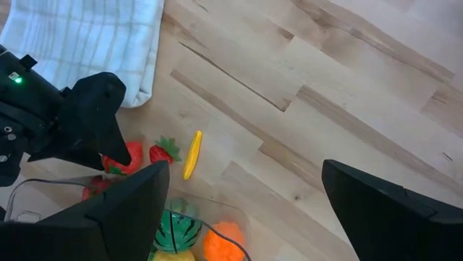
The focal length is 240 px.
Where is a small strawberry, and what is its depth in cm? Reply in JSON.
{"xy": [164, 151], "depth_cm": 30.0}
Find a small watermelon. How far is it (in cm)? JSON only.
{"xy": [179, 230], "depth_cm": 25.6}
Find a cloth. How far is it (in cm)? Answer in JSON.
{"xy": [85, 37], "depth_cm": 31.4}
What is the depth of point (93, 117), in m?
0.195
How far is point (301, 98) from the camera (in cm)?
29.4
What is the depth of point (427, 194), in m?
0.270
